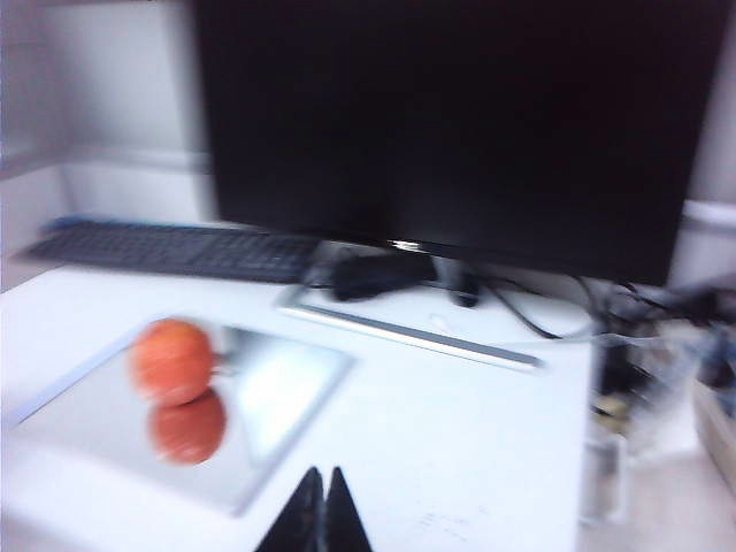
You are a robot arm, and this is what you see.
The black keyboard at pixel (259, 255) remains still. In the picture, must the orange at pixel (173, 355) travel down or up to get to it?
Up.
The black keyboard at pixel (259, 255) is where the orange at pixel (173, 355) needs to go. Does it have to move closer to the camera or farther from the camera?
Farther.
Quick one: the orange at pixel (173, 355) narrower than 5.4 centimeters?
No.
